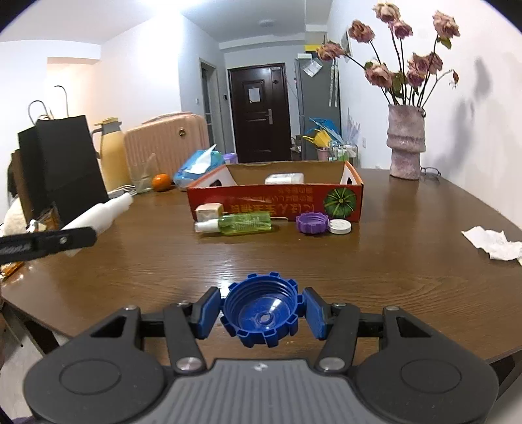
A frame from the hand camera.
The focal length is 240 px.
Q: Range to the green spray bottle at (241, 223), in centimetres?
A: roughly 39.9 centimetres
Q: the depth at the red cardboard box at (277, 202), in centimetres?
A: roughly 42.3 centimetres
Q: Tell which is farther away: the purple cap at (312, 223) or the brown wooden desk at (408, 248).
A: the purple cap
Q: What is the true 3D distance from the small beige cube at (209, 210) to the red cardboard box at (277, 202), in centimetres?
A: roughly 12.0 centimetres
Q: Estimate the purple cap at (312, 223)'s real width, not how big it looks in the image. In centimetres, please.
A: roughly 5.3 centimetres
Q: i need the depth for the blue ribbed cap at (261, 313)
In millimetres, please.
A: roughly 137 millimetres
